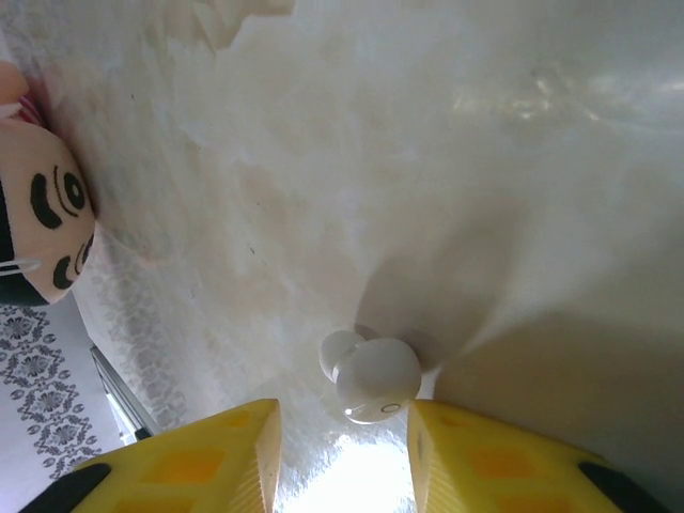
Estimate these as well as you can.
Prompt: For alignment with the white earbud at (376, 379), what lateral step should the arm take (centimetres)?
Response: Right 0.6 cm.

Prompt: How far above or below the gripper's pointing line does the white earbud at (376, 379) sit in the in-hand camera (centimetres)?
Response: Up 1.4 cm.

